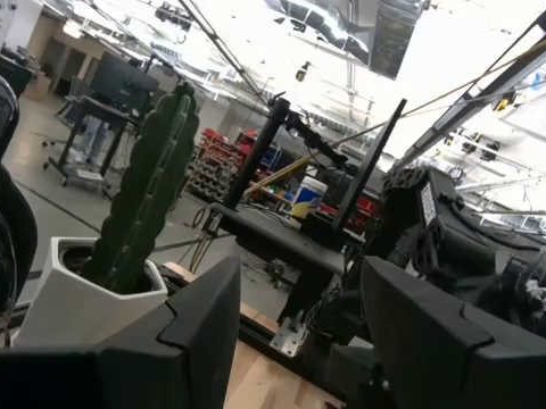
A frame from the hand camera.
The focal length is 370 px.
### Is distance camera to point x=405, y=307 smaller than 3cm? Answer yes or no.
no

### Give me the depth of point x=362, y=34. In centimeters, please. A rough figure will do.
330

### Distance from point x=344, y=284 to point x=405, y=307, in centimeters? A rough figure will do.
62

